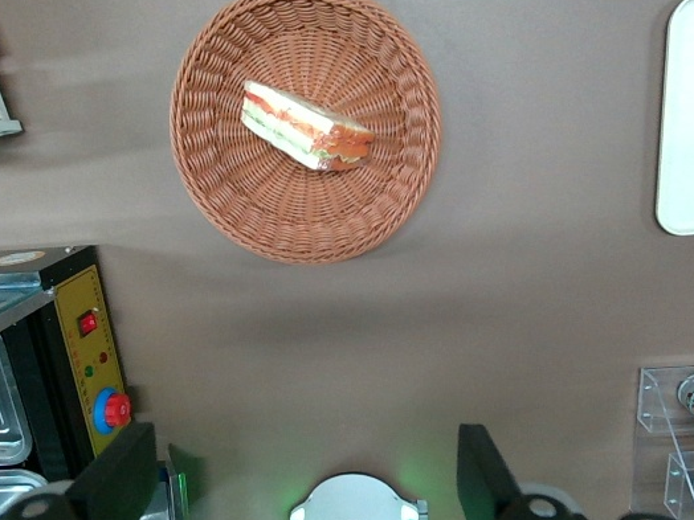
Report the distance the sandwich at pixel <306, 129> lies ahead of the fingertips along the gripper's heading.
35.5 cm.

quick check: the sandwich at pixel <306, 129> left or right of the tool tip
Left.

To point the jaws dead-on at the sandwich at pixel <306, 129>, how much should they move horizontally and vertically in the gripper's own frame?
Left by 2.7 cm, up by 12.8 cm.

